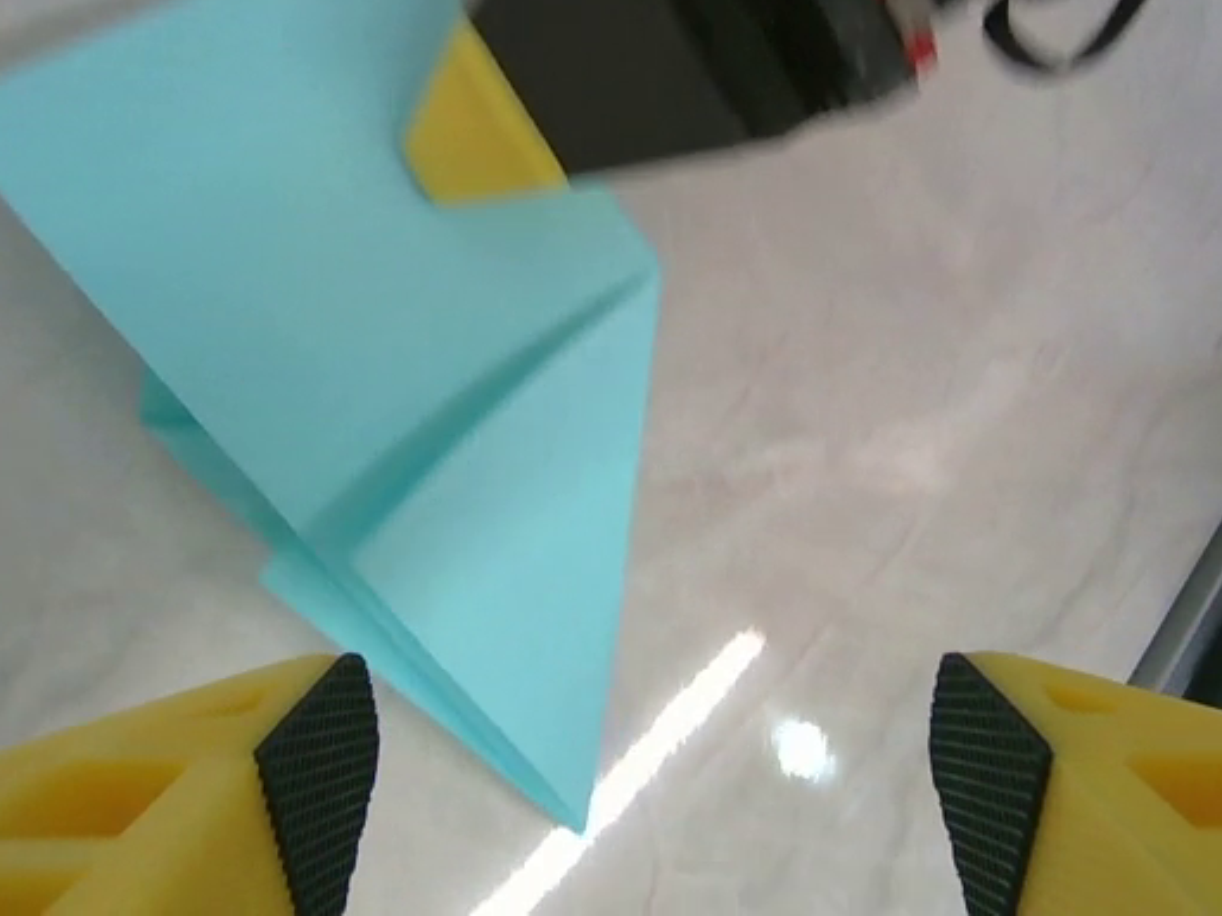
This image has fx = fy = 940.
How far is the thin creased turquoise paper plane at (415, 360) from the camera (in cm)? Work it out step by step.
Actual size ~ 16.2 cm
Endpoints: (153, 9), (616, 629)
Size in pixels = sqrt((616 - 153)**2 + (629 - 9)**2) = 774 px
Distance from the camera = focal length * actual size / size in pixels = 940 * 16.2 / 774 = 19.7 cm
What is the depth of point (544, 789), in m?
0.204
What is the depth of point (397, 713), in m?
0.202
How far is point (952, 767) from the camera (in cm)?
8.8
